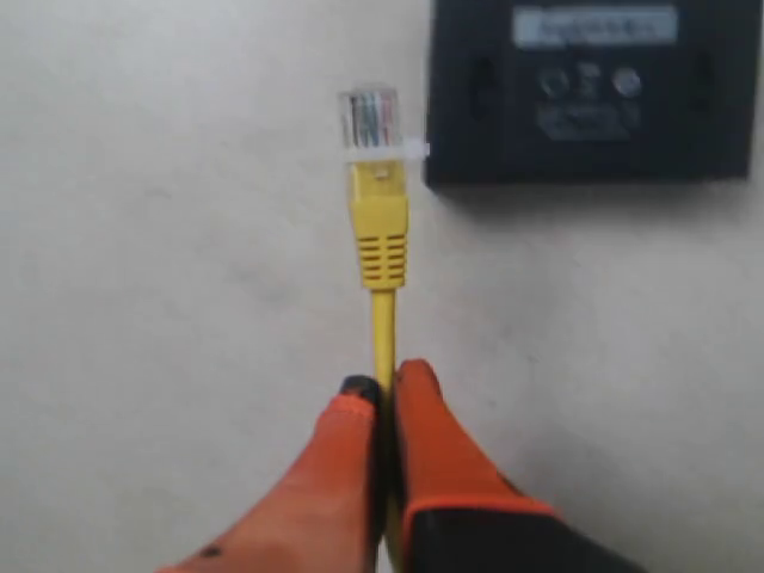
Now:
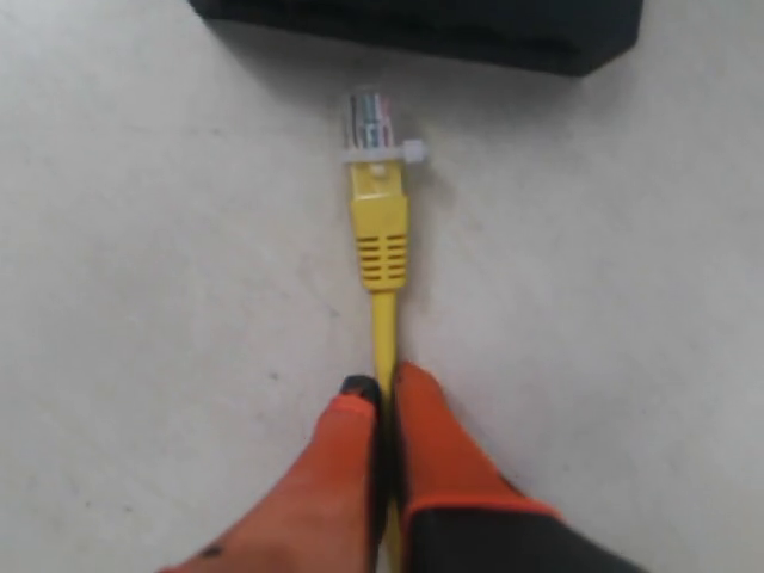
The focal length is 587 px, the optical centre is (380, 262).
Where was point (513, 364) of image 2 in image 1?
[668, 408]
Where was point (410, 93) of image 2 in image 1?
[571, 229]
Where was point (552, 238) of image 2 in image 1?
[688, 316]
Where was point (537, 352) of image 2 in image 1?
[685, 398]
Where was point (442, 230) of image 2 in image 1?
[604, 320]
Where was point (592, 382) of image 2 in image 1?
[730, 415]
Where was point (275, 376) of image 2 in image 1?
[498, 429]
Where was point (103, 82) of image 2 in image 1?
hidden
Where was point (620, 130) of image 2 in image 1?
[732, 233]
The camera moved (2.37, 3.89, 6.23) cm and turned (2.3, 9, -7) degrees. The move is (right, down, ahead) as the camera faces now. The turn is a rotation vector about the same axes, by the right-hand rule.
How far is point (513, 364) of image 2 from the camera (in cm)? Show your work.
Match in image 1: (668, 408)
Lens distortion: small
Without the rotation = (668, 408) rotated by (-2.3, -9, 7) degrees = (544, 451)
Disparity in y = 451 − 364 = 87 px
Pixels from centre = 451 − 262 = 189 px
Depth = (focal length × move down − pixels from centre × move ahead) ÷ disparity = (587 × 3.89 − 189 × 6.23) ÷ 87 = (2283.43 − 1177.47) ÷ 87 = 1105.96 ÷ 87 = 12.7 cm
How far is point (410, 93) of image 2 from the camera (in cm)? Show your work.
Match in image 1: (571, 229)
Lens distortion: small
Without the rotation = (571, 229) rotated by (-2.3, -9, 7) degrees = (474, 270)
Disparity in y = 270 − 93 = 177 px
Pixels from centre = 270 − 262 = 8 px
Depth = (focal length × move down − pixels from centre × move ahead) ÷ disparity = (587 × 3.89 − 8 × 6.23) ÷ 177 = (2283.43 − 49.84) ÷ 177 = 2233.59 ÷ 177 = 12.6 cm
